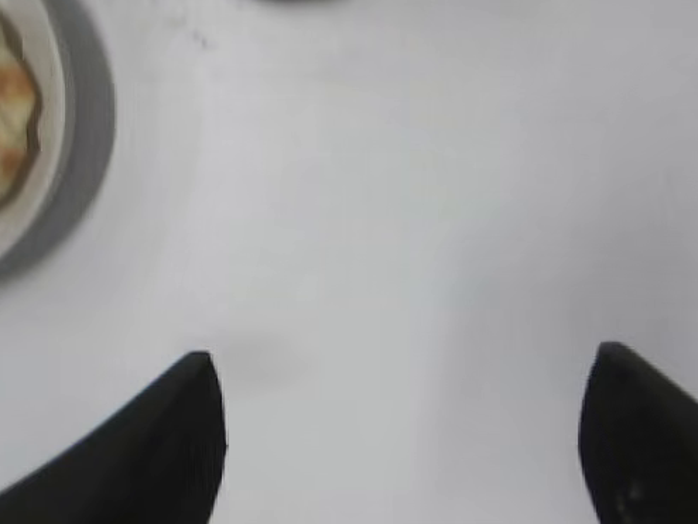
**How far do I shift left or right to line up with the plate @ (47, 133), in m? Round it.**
0.16 m left

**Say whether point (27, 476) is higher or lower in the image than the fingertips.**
lower

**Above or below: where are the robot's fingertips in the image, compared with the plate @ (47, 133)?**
below

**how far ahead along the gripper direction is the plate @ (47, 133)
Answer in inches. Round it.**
9 in

